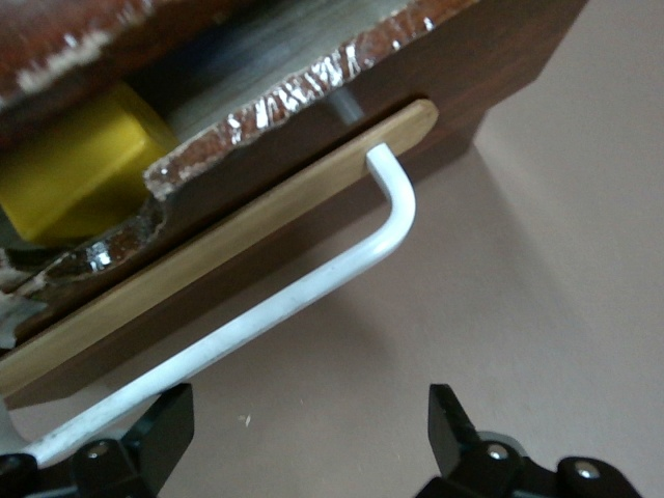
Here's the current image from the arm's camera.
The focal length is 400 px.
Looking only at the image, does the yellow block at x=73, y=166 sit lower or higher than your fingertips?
Higher.
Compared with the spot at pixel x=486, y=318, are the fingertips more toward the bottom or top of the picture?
Bottom.
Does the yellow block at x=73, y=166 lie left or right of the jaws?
Left.
